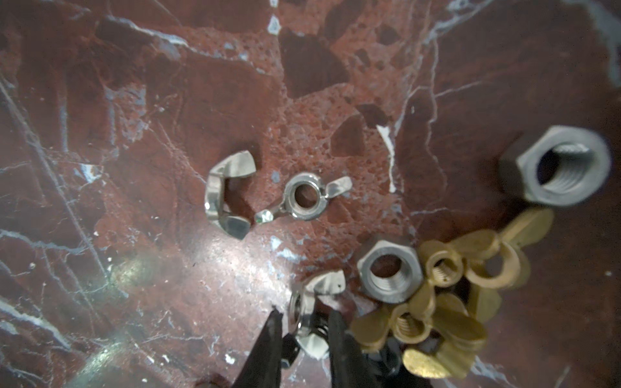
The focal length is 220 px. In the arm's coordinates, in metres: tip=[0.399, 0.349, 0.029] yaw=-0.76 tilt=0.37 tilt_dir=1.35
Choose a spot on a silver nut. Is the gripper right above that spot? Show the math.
Silver nut: pixel (555, 190)
Going straight down, the gripper lands at: (302, 314)
Gap right in the picture ≈ 0.089 m
Gap up in the picture ≈ 0.054 m
Picture right, in the arm's axes = (cos(yaw), sin(yaw)) = (cos(-0.76), sin(-0.76)) = (0.725, -0.689)
Picture up, in the arm's axes = (-sin(yaw), cos(yaw)) = (0.689, 0.725)
Move = gap right * picture right + gap up * picture up = 0.089 * (0.725, -0.689) + 0.054 * (0.689, 0.725) = (0.102, -0.022) m
Goal = tip + move = (0.399, 0.349) + (0.102, -0.022) = (0.501, 0.327) m
Length of the move = sqrt(0.102^2 + (-0.022)^2) = 0.104 m
Lined up (within 0.02 m)? 0.104 >= 0.02, so no
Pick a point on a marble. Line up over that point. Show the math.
Marble: pixel (141, 88)
Going straight down, the gripper lands at: (302, 314)
Gap right in the picture ≈ -0.080 m
Gap up in the picture ≈ 0.096 m
Picture right, in the arm's axes = (cos(yaw), sin(yaw)) = (cos(-0.76), sin(-0.76)) = (0.725, -0.689)
Picture up, in the arm's axes = (-sin(yaw), cos(yaw)) = (0.689, 0.725)
Move = gap right * picture right + gap up * picture up = -0.080 * (0.725, -0.689) + 0.096 * (0.689, 0.725) = (0.008, 0.125) m
Goal = tip + move = (0.399, 0.349) + (0.008, 0.125) = (0.407, 0.474) m
Length of the move = sqrt(0.008^2 + 0.125^2) = 0.125 m
Already lined up (within 0.02 m)? 0.125 >= 0.02, so no
